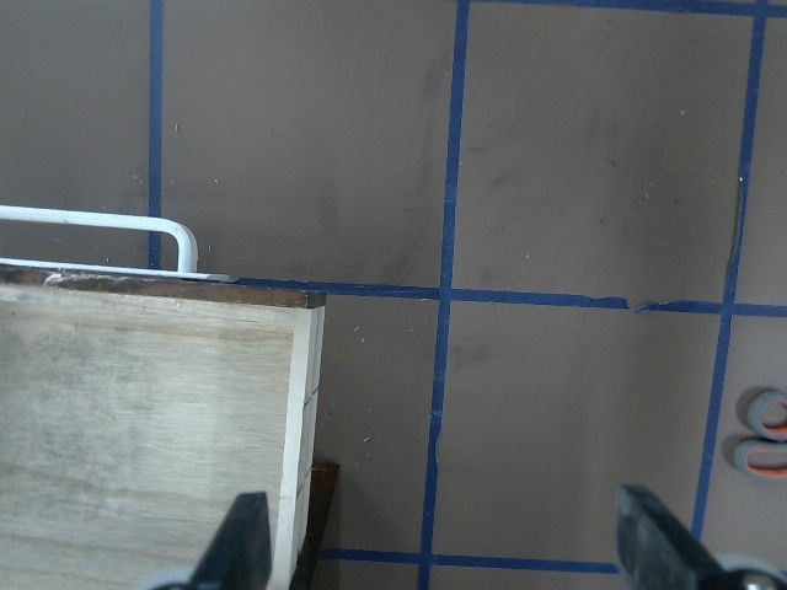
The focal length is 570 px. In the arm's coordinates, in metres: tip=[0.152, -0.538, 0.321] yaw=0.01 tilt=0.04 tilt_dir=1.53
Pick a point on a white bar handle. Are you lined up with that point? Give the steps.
White bar handle: at (15, 214)
Where the gripper would land: (413, 340)
Offset right in the picture ≈ -0.231 m
Offset up in the picture ≈ 0.099 m
Picture right, in the arm's axes = (cos(yaw), sin(yaw)) = (cos(0.01), sin(0.01)) = (1.000, 0.010)
Picture up, in the arm's axes = (-sin(yaw), cos(yaw)) = (-0.010, 1.000)
Move = offset right × picture right + offset up × picture up = -0.231 × (1.000, 0.010) + 0.099 × (-0.010, 1.000) = (-0.232, 0.097) m
New position = tip + move = (0.152, -0.538) + (-0.232, 0.097) = (-0.080, -0.441) m
Length of the move = √((-0.232)² + 0.097²) = 0.251 m
Lined up (within 0.02 m)? 0.251 ≥ 0.02, so no
